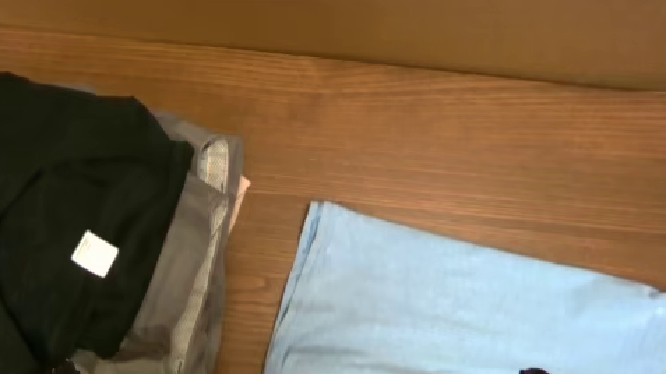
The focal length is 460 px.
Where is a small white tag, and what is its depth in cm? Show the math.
Position in the image: (94, 256)
Opposite edges: (79, 245), (111, 264)
Apparent size = √((111 - 79)² + (264 - 245)²) = 37 px
Physical size ≈ 3.0 cm
Depth = focal length · physical size / apparent size = 460 · 3.0 / 37 = 37.3 cm
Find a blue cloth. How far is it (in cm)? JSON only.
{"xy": [419, 313], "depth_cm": 44.9}
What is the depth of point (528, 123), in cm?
49.3
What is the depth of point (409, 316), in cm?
44.8
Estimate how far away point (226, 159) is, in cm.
39.8
